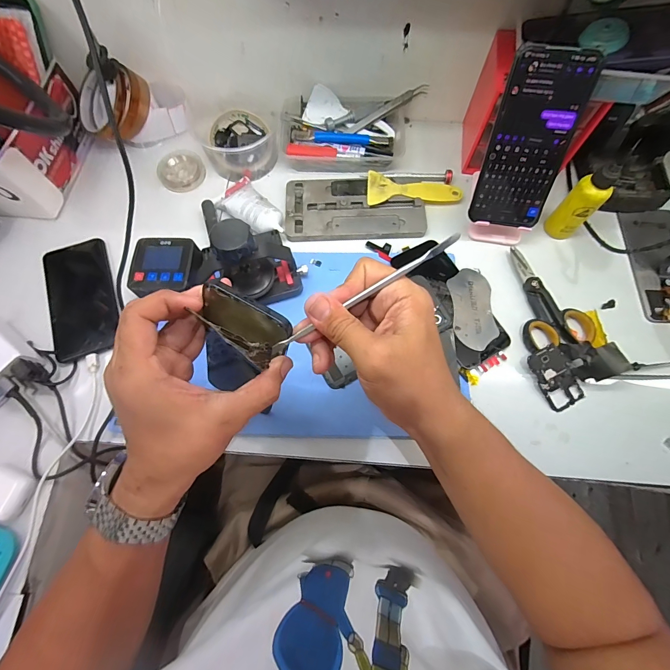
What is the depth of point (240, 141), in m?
0.449
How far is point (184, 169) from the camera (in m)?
0.475
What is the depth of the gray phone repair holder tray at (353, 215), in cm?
45.6
